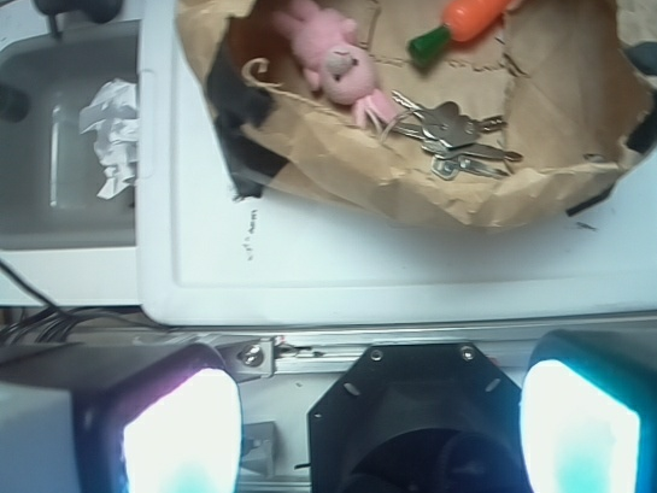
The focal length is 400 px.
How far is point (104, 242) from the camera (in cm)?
30.0
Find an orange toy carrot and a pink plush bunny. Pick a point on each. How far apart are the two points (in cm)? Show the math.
Orange toy carrot: at (477, 7), depth ≈ 26.8 cm
Pink plush bunny: at (339, 68), depth ≈ 25.1 cm
Gap in the image plane ≈ 10.7 cm
Depth gap = 26.8 − 25.1 = 1.7 cm
Straight-line distance = √(gap in the image plane² + depth gap²) = √(10.7² + 1.7²) = 10.8 cm
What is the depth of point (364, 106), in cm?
27.1
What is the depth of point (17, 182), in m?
0.307
